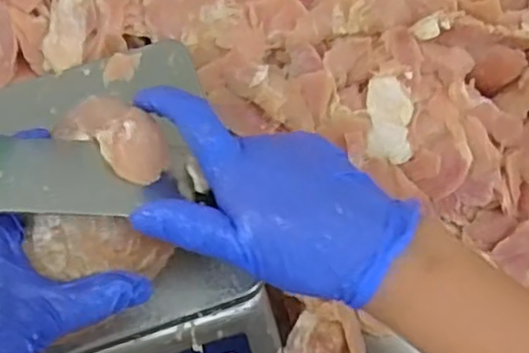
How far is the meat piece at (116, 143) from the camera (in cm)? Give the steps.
Endpoints: (72, 108), (168, 169)
Actual size ≈ 5.9 cm
Size in pixels = sqrt((168 - 72)^2 + (169 - 108)^2) = 114 px
Focal length ≈ 670 px
Distance = focal length * actual size / size in pixels = 670 * 5.9 / 114 = 34.7 cm
